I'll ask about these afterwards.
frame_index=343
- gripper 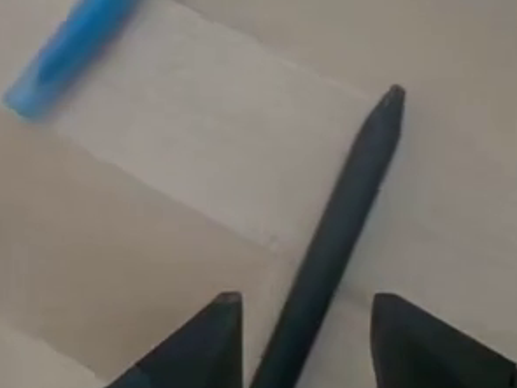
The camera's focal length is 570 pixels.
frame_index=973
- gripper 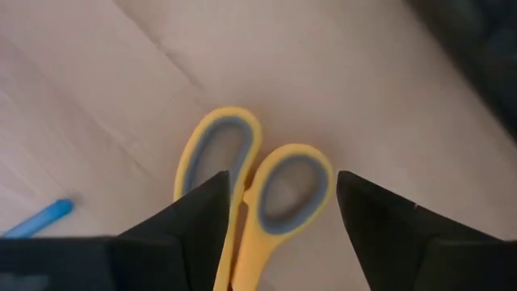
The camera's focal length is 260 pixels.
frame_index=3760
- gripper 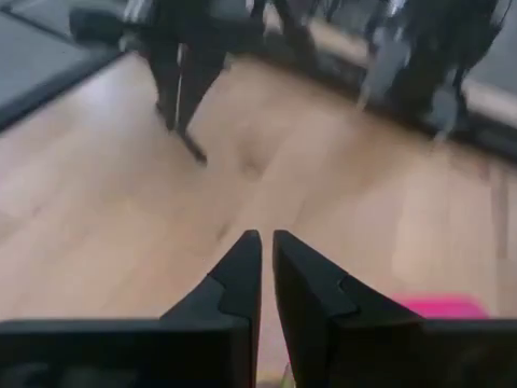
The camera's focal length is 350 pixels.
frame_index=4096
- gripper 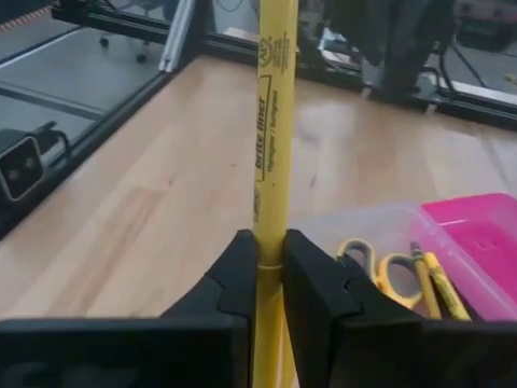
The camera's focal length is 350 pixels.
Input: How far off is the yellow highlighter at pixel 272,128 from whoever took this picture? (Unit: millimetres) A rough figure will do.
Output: 88 mm.
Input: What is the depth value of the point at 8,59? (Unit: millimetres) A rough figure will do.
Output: 2194 mm.
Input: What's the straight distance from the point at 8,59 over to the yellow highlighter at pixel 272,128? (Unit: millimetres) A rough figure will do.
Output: 2819 mm.
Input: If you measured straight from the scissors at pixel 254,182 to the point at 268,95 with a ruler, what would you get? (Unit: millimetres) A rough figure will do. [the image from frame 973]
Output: 48 mm.
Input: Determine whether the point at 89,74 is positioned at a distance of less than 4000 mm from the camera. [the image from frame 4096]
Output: Yes.
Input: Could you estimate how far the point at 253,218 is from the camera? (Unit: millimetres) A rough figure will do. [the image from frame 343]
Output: 153 mm.
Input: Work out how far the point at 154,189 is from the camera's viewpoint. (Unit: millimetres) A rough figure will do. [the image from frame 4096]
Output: 330 mm.
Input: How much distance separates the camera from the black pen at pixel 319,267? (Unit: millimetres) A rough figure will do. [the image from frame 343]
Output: 143 mm.
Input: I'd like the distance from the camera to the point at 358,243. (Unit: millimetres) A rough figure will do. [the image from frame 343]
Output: 148 mm.
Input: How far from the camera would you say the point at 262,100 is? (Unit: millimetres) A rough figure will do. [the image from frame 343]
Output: 158 mm.
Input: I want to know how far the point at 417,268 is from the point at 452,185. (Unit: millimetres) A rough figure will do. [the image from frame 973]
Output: 127 mm.
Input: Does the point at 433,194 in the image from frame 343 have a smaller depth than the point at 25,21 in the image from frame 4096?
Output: Yes.
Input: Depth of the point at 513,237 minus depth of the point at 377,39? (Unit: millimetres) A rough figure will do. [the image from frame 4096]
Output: -183 mm.
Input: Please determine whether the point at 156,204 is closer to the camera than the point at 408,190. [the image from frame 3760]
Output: Yes.
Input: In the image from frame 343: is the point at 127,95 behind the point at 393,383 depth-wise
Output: Yes.
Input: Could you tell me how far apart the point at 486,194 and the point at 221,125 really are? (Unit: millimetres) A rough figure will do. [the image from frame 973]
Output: 168 mm.
